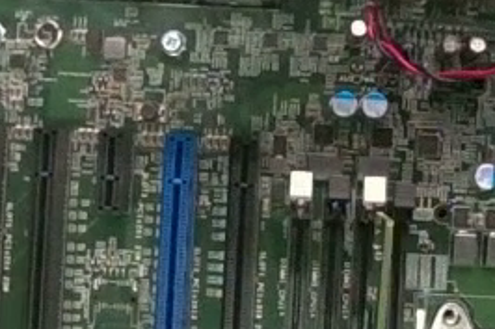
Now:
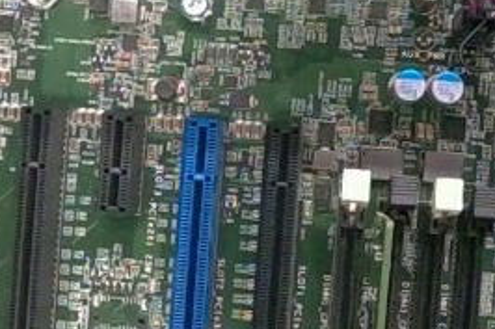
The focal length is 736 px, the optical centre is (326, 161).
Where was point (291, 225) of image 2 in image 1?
[252, 219]
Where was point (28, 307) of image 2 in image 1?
[41, 291]
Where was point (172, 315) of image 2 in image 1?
[157, 294]
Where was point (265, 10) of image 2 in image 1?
[228, 45]
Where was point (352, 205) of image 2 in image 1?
[300, 201]
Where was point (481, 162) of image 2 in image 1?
[405, 164]
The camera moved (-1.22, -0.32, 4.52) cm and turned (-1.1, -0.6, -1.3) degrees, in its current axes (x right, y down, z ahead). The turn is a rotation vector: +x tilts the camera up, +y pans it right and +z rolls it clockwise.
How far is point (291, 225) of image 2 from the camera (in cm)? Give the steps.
In image 1: (252, 219)
Lens distortion: small
Corrected for the turn = (252, 219) rotated by (1.1, 0.6, 1.3) degrees = (259, 203)
Parallax in x = 259 - 291 = -32 px
Pixels from centre = 259 - 326 = -67 px
Depth = (focal length * move right - pixels from centre * move ahead) / parallax = (736 * (-1.22) - (-67) * 4.52) / (-32) = (-897.92 - (-302.84)) / (-32) = -595.08 / (-32) = 18.6 cm
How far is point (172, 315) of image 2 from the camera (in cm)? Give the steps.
In image 1: (157, 294)
Lens distortion: small
Corrected for the turn = (157, 294) rotated by (1.1, 0.6, 1.3) degrees = (163, 275)
Parallax in y = 275 - 315 = -40 px
Pixels from centre = 275 - 161 = 114 px
Depth = (focal length * move down - pixels from centre * move ahead) / parallax = (736 * (-0.32) - 114 * 4.52) / (-40) = (-235.52 - 515.28) / (-40) = -750.8 / (-40) = 18.8 cm
